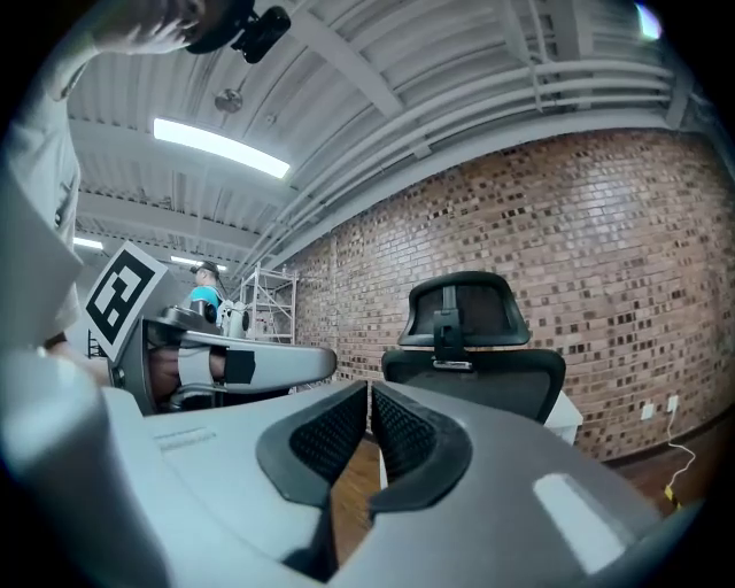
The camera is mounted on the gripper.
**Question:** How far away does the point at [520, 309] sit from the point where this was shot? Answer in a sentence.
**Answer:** Relative to the camera, the point at [520, 309] sits at a depth of 2.8 ft.

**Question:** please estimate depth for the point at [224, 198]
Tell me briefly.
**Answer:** The point at [224, 198] is at a depth of 6.2 ft.

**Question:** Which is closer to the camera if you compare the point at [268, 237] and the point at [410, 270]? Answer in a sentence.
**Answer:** Of the point at [268, 237] and the point at [410, 270], the one in front from the camera's view is the point at [410, 270].

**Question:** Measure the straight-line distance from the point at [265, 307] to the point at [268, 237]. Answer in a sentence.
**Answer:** A straight line from the point at [265, 307] to the point at [268, 237] would be 4.3 ft long.

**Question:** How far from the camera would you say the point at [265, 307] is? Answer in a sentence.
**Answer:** From the lens, the point at [265, 307] is about 7.2 ft away.

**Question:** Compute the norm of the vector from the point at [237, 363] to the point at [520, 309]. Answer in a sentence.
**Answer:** As the crow flies, the point at [237, 363] to the point at [520, 309] is 4.1 ft.

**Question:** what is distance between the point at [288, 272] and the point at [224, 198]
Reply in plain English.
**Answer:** Straight-line distance, the point at [288, 272] to the point at [224, 198]: 5.0 ft.

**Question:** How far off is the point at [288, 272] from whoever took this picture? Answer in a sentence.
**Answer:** In this image, the depth of the point at [288, 272] is roughly 8.4 ft.

